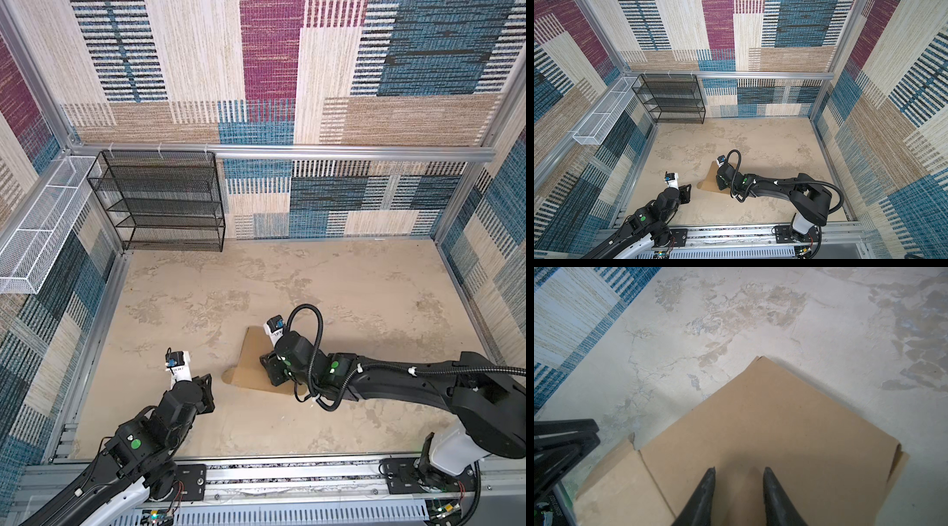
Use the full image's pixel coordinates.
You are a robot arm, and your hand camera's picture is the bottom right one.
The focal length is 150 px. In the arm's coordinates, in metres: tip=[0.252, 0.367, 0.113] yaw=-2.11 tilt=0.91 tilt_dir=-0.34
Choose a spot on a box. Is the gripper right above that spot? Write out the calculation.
Box: at (768, 412)
Going straight down, the gripper lands at: (739, 476)
Error right in the picture ≈ 0.023 m
Error up in the picture ≈ 0.047 m
Picture right, in the arm's axes = (cos(yaw), sin(yaw)) = (cos(-2.11), sin(-2.11)) = (-0.513, -0.858)
Picture up, in the arm's axes = (-sin(yaw), cos(yaw)) = (0.858, -0.513)
Move = error right * picture right + error up * picture up = 0.023 * (-0.513, -0.858) + 0.047 * (0.858, -0.513) = (0.029, -0.044) m
Goal = tip + move = (0.252, 0.367) + (0.029, -0.044) = (0.281, 0.323) m
Length of the move = sqrt(0.029^2 + (-0.044)^2) = 0.053 m
Lined up (within 0.02 m)? 0.053 >= 0.02, so no
